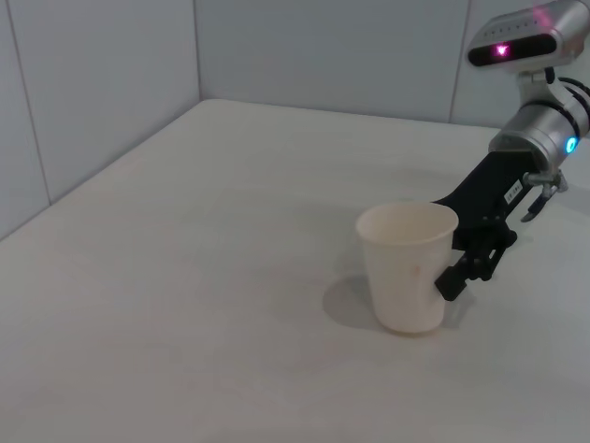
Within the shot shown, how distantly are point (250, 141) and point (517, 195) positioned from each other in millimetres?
405

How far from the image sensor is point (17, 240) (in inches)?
20.85

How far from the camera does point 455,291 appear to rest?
0.41m

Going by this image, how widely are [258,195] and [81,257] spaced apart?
0.20m

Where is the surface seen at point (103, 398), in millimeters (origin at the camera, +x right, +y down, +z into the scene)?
(-124, 115, 369)

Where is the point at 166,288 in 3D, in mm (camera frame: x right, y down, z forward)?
(-107, 56, 475)

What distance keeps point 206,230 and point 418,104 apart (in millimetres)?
440

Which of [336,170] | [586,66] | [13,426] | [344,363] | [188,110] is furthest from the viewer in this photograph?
[188,110]

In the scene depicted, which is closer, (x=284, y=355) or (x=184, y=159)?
(x=284, y=355)

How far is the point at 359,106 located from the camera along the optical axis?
0.88 m

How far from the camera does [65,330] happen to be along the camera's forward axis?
42.4 cm

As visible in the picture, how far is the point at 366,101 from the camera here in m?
0.87

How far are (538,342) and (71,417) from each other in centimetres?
33.2

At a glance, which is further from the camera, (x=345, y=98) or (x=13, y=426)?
(x=345, y=98)

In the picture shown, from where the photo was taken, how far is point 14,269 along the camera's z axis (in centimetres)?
48.9

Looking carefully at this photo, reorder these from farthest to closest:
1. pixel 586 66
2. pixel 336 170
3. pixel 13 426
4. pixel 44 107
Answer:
pixel 586 66, pixel 336 170, pixel 44 107, pixel 13 426

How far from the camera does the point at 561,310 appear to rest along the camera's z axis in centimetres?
47.1

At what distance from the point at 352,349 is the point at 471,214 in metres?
0.13

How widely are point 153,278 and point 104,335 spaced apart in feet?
0.25

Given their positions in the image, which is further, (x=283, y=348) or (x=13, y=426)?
(x=283, y=348)

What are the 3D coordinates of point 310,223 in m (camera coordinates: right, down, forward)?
(0.016, 0.002, 0.580)

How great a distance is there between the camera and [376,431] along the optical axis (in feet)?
1.16

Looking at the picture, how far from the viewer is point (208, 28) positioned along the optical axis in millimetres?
868
